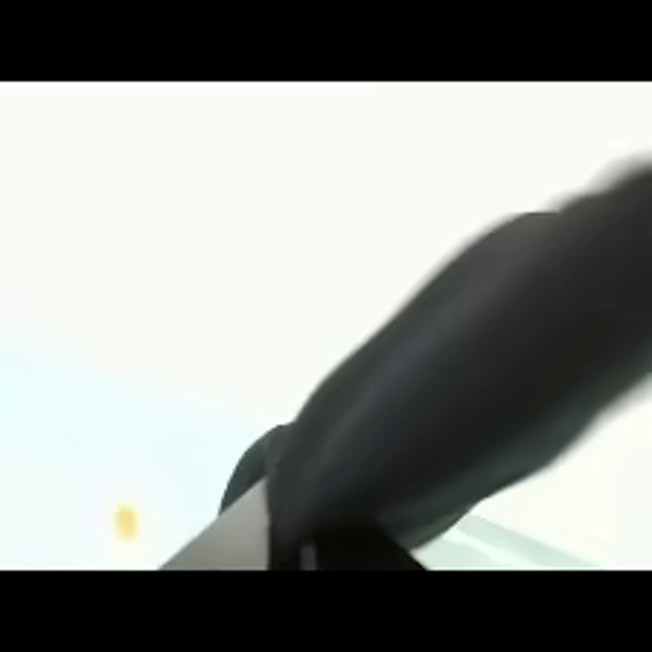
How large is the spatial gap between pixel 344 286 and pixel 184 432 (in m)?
0.199

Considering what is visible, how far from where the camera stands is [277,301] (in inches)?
20.73

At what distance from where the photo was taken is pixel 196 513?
57.7 cm

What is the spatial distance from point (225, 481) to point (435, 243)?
0.848ft

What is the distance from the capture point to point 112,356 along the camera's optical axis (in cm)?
63.8

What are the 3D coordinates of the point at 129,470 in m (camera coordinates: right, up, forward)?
(-0.144, -0.101, 0.625)

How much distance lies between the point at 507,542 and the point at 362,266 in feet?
0.696

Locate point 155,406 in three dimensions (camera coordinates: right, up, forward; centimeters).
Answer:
(-11.6, -4.0, 60.6)

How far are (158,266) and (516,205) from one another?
0.315 metres

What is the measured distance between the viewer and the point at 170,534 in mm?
595

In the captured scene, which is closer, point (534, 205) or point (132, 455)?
point (534, 205)

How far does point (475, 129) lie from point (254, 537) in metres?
0.373

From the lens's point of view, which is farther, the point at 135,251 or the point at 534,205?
the point at 135,251

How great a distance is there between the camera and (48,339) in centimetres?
69.3

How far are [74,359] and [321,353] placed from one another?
29.2 cm

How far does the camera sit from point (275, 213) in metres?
0.531

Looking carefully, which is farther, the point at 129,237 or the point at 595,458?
the point at 129,237

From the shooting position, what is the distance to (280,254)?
52.6 centimetres

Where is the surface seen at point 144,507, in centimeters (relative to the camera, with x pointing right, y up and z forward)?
(-12.8, -13.4, 61.4)

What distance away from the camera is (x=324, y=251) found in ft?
1.651

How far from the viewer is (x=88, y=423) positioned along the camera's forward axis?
65.8 centimetres
